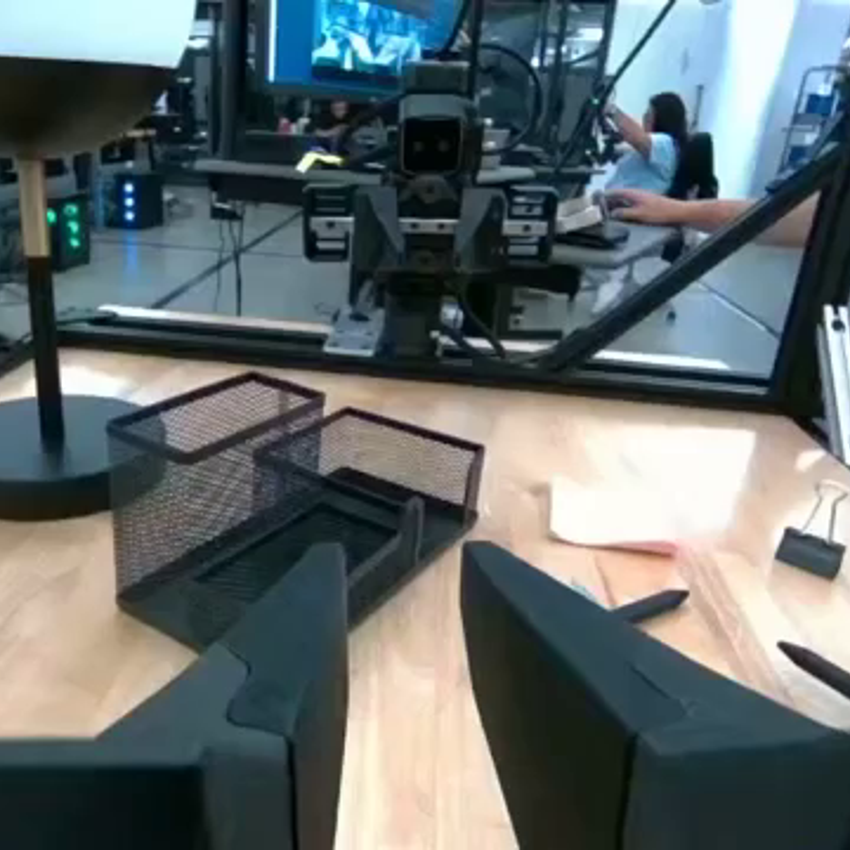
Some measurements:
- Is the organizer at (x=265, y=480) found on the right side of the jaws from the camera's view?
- no
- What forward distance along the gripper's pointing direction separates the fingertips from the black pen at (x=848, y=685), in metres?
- 0.181 m from the fingertips.
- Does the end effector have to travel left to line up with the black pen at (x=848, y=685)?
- no
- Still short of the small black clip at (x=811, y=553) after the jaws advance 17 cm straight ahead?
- yes
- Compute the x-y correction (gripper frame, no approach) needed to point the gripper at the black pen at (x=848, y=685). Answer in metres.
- It's 0.220 m right and 0.164 m down in the gripper's frame.
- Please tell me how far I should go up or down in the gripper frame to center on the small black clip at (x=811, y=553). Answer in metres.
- You'd move 0.166 m down.
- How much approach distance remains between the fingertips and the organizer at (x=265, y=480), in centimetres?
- The organizer at (x=265, y=480): 28.8 cm.
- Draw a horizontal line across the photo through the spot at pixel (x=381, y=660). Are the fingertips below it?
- No.
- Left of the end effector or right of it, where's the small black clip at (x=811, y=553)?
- I'm going with right.
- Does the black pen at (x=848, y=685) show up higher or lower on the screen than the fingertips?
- In the photo, the black pen at (x=848, y=685) appears lower than the fingertips.
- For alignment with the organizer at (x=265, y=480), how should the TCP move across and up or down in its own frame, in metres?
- The in-plane displacement from the gripper axis to the organizer at (x=265, y=480) amounts to 0.045 m left and 0.112 m down.
